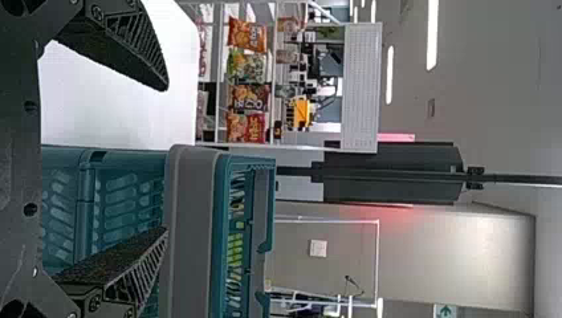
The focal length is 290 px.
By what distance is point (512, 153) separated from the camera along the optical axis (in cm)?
231.7

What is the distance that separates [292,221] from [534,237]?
1752mm

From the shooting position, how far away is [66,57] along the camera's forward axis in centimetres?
39.3

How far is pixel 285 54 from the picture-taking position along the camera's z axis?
137.3 centimetres

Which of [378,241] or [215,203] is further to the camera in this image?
[378,241]

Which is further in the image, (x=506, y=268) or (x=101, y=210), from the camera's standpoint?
(x=506, y=268)

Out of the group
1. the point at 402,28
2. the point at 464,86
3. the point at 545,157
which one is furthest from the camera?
the point at 402,28

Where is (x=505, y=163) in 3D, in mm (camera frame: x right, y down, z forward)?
(1888, 49, 2390)

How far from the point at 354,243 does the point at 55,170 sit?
7.245ft

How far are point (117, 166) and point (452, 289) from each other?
8.300 ft

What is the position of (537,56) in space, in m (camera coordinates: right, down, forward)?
(1.920, -0.762, 2.131)

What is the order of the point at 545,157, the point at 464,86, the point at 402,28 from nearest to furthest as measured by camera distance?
the point at 545,157 → the point at 464,86 → the point at 402,28

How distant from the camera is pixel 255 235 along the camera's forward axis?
0.545 m

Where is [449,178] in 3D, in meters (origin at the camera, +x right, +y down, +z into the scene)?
(0.834, 0.101, 1.409)

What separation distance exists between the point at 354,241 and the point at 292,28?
63.84 inches

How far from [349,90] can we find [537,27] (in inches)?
70.99

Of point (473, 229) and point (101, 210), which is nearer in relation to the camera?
point (101, 210)

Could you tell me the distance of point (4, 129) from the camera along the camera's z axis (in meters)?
0.077

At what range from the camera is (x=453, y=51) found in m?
3.424

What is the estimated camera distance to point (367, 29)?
1.540m

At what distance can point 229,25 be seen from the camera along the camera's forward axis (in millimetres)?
1496

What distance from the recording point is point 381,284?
2.192 metres

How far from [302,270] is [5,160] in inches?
93.74
